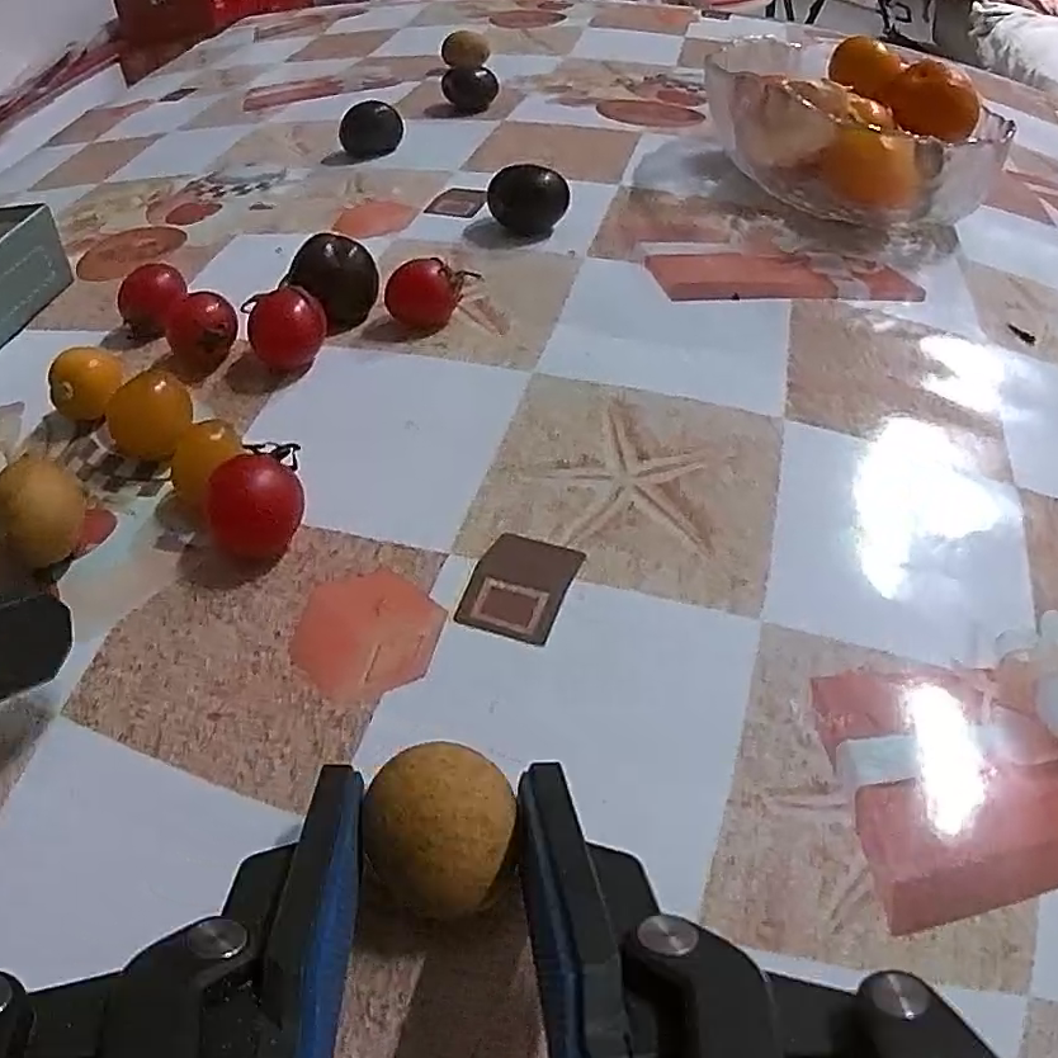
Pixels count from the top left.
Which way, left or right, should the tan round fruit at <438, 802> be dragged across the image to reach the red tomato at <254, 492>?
left
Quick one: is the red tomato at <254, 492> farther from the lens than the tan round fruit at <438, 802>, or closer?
farther
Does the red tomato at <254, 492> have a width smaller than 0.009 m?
no
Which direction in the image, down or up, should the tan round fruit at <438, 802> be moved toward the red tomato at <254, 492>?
up
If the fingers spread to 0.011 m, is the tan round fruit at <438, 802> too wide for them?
yes
